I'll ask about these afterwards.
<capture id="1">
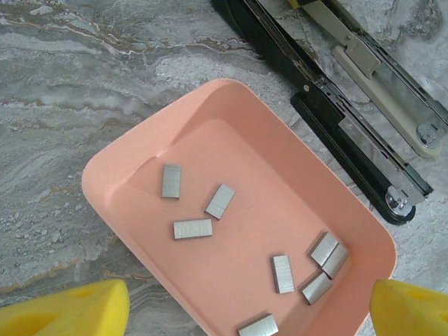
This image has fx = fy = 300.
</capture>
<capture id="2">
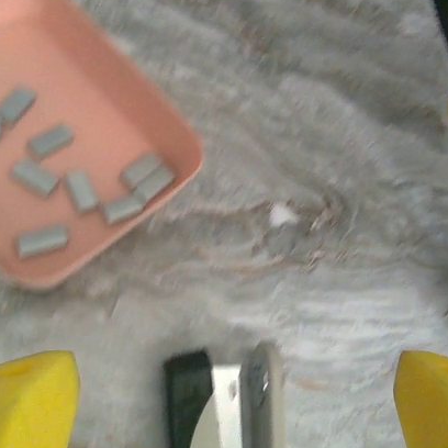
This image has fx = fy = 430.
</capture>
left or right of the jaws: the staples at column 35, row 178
left
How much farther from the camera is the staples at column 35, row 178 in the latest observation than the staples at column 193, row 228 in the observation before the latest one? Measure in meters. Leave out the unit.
0.048
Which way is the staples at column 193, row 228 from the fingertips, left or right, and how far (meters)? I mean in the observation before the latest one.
0.039 left
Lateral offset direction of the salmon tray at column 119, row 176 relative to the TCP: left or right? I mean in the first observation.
left
